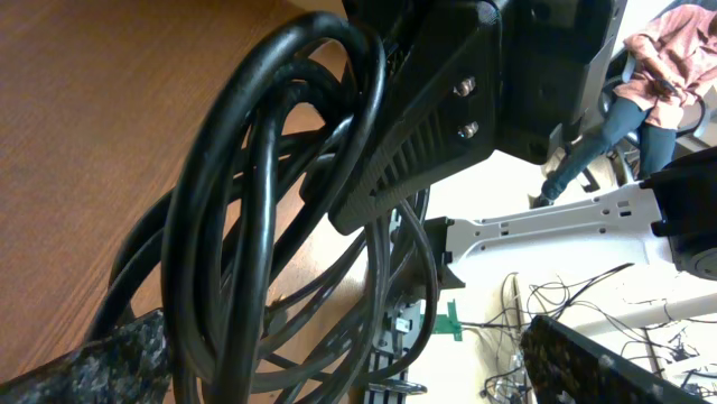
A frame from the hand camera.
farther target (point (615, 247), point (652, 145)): point (652, 145)
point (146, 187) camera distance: 48.4 centimetres
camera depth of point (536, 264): 37.9 centimetres
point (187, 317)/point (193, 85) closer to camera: point (187, 317)
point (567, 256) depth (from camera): 35.3 centimetres
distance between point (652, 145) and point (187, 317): 264.5 centimetres
